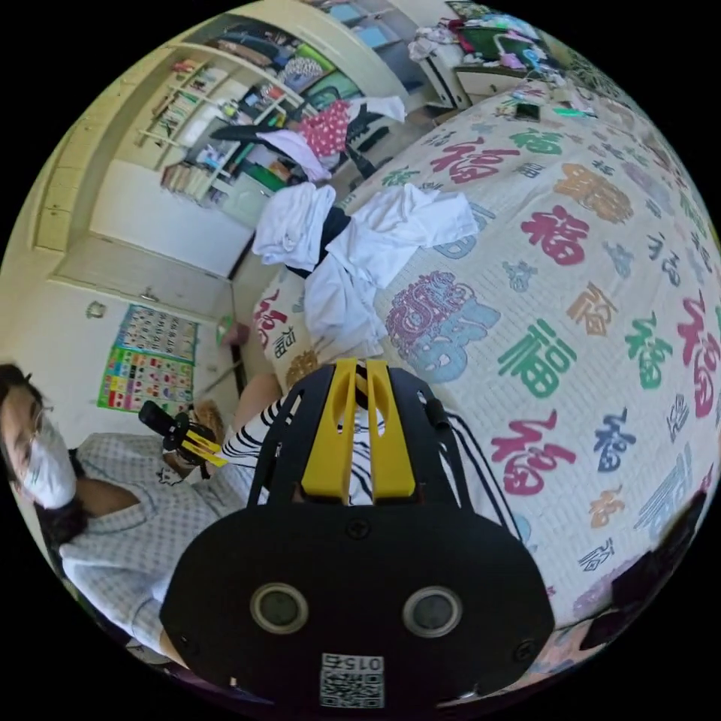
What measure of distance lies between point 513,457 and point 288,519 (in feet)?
0.948

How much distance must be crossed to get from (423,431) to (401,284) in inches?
13.36

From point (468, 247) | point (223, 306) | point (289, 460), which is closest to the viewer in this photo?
point (289, 460)

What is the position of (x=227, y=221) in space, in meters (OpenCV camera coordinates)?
(-1.405, -1.519, 1.644)

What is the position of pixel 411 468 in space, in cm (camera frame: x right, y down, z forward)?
(1.7, 3.4, 6.4)

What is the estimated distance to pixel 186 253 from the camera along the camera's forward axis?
5.456ft

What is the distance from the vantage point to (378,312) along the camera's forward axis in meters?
0.383

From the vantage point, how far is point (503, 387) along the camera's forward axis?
244mm

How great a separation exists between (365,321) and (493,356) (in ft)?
0.724

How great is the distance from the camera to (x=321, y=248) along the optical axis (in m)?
0.382

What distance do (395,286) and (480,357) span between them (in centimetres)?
19.7

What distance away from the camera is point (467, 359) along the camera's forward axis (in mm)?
280

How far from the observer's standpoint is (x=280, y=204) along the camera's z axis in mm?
344

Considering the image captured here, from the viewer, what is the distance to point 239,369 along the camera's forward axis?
1.583m

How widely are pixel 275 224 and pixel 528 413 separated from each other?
555mm

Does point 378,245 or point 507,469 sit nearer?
point 507,469

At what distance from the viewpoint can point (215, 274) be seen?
2.117 m

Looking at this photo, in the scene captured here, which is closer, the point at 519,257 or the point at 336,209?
the point at 519,257

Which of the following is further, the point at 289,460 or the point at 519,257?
the point at 519,257

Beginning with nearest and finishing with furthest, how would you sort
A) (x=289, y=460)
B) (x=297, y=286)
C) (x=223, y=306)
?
(x=289, y=460), (x=297, y=286), (x=223, y=306)

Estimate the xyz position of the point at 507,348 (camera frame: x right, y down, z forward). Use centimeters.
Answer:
(19.9, -2.4, 24.8)

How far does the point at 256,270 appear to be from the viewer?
6.302 feet

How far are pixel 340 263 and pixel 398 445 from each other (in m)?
0.374
